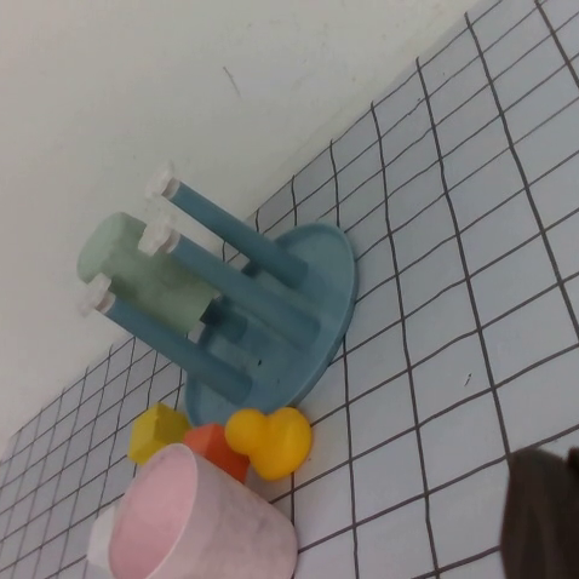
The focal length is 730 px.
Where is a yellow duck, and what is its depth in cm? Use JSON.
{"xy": [276, 441], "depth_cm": 41.9}
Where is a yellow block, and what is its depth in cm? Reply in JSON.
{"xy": [161, 426], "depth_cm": 52.3}
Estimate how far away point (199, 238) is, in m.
0.624
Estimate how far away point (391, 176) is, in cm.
49.3
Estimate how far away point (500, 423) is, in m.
0.329
